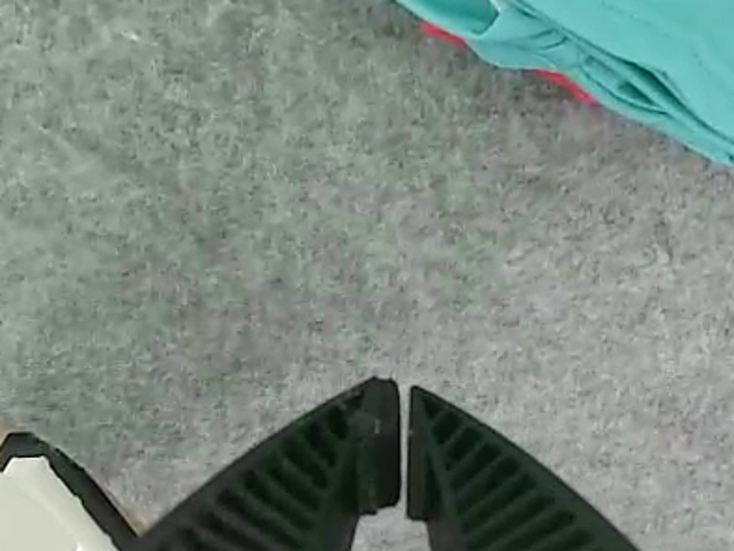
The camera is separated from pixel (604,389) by 27.1 centimetres.
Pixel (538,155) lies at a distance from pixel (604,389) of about 8.2 centimetres.
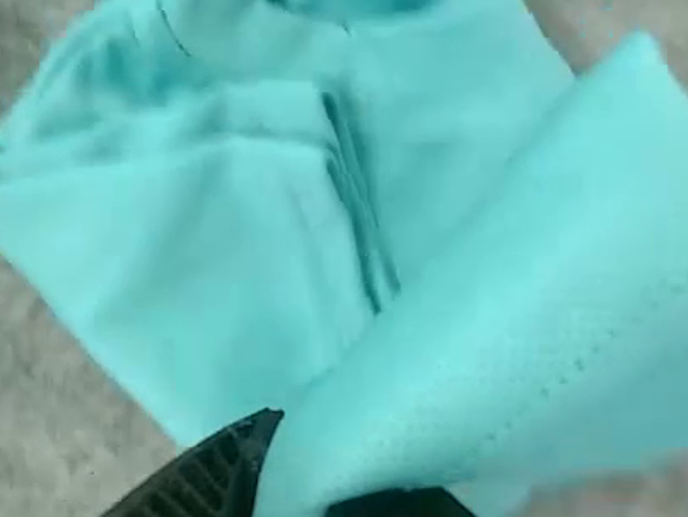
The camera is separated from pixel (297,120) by 16.7 centimetres.
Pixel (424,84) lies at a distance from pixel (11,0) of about 9.6 centimetres.
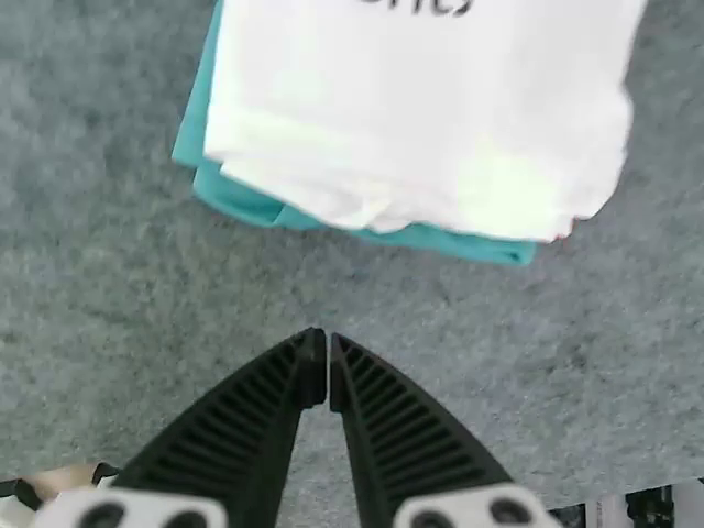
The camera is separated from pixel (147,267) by 23.5 centimetres.
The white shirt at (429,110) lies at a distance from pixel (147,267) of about 15.1 centimetres.
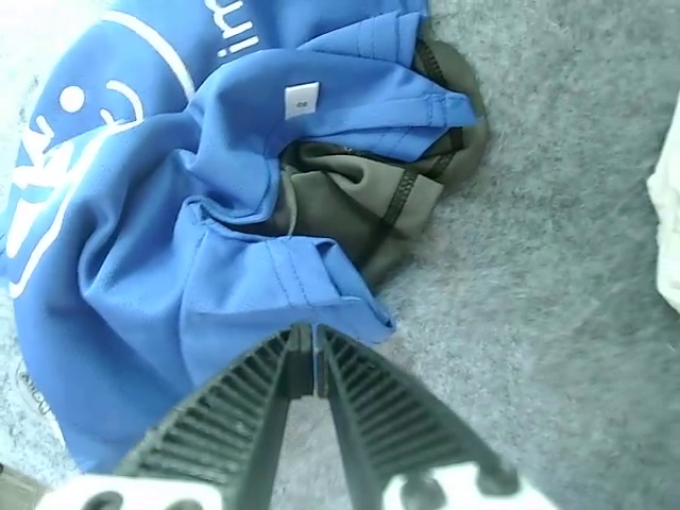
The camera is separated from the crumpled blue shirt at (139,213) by 18.0 centimetres.
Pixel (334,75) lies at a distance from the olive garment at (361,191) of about 4.9 centimetres.
